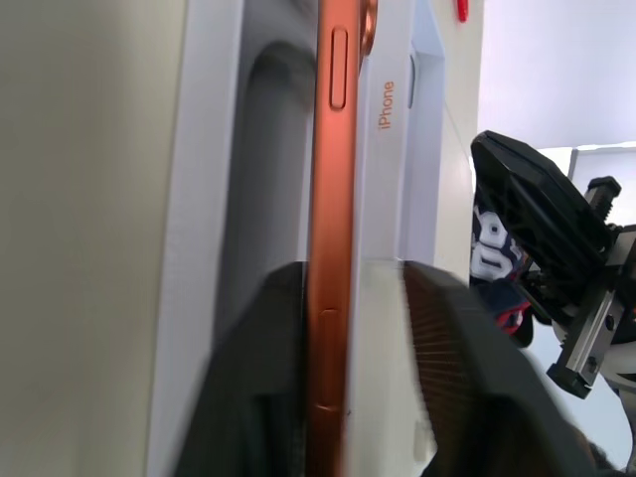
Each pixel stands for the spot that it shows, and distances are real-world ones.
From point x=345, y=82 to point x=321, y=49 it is 0.01 m.
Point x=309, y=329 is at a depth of 0.07 m.
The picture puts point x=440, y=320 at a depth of 0.07 m.
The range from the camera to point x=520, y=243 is 0.17 m.
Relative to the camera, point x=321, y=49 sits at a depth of 0.08 m.
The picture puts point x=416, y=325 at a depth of 0.09 m.
